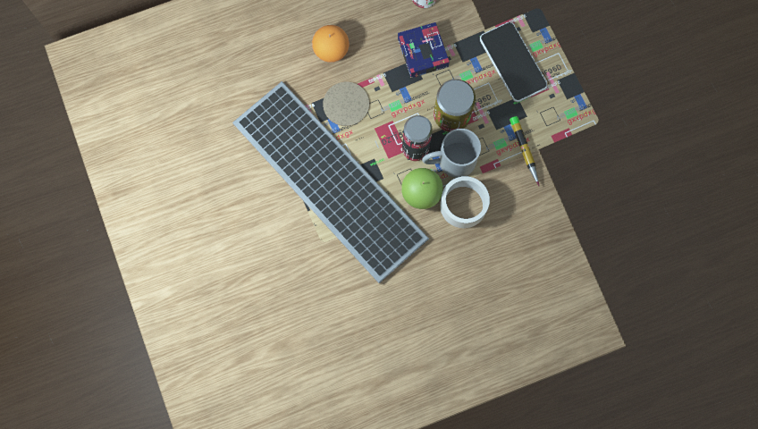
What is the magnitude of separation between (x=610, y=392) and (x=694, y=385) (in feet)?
0.73

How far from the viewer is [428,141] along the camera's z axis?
187.4 cm

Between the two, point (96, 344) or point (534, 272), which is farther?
point (96, 344)

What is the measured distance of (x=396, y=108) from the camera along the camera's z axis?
1997 mm

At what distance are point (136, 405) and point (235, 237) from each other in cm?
91.1

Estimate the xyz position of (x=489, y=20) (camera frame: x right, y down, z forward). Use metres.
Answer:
(0.319, -0.562, 2.884)

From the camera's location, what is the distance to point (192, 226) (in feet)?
6.37

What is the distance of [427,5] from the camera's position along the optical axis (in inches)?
80.00

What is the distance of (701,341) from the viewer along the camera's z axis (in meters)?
2.68

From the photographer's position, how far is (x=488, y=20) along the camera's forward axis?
9.462 ft

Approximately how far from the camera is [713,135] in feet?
9.21

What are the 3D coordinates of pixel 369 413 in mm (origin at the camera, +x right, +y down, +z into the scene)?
(-18, 372, 1863)

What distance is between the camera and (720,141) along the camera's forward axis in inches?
110.36

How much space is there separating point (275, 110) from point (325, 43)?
0.542 ft

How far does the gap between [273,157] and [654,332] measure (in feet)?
4.17

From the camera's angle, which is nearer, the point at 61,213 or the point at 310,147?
the point at 310,147

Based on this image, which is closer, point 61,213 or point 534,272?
point 534,272
